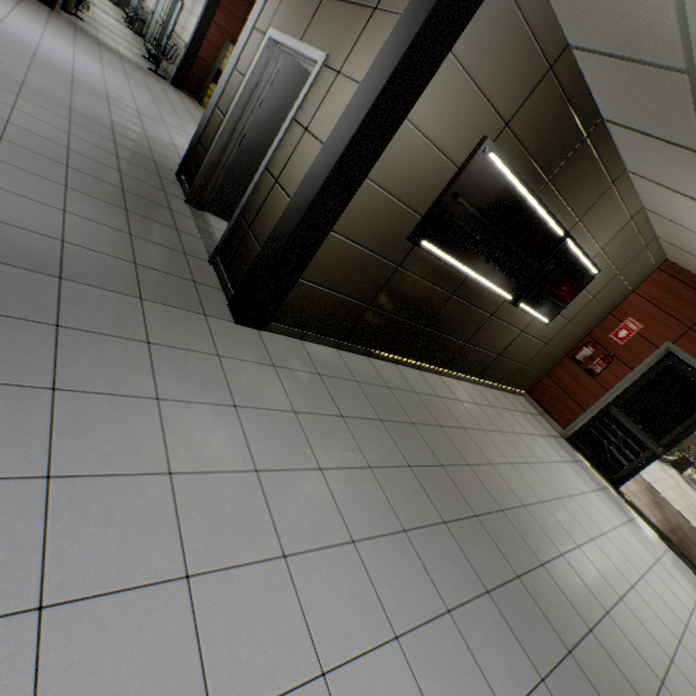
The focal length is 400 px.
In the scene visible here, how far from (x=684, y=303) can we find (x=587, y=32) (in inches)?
206

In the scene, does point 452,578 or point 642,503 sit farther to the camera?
point 642,503

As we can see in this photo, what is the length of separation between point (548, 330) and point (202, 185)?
552cm

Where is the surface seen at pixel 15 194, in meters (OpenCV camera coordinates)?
(-2.53, -1.18, 2.98)

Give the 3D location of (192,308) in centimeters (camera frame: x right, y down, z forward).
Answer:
(-127, -33, 324)

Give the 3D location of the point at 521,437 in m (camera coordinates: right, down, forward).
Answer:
(2.50, 1.27, 5.77)

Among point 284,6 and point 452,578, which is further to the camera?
point 284,6

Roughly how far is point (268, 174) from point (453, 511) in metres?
3.35

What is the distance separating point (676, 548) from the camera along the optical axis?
241 inches

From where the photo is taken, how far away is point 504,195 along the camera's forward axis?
149 inches

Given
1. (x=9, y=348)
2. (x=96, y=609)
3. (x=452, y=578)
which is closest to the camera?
(x=96, y=609)

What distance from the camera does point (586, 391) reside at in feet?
22.9

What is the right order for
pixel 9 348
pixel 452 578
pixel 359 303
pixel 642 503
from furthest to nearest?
pixel 642 503 → pixel 359 303 → pixel 452 578 → pixel 9 348

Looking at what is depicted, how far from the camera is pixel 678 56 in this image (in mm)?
2378

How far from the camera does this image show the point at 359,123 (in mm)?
2737

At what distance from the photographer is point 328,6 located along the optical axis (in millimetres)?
3436

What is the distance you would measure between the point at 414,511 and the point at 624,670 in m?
1.94

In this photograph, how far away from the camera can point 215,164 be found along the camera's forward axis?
474 centimetres

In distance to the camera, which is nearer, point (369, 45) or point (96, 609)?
point (96, 609)

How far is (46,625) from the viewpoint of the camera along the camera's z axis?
134cm

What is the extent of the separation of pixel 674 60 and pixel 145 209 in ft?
14.9

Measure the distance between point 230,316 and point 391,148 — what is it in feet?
6.33

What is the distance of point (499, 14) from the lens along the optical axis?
2651 mm
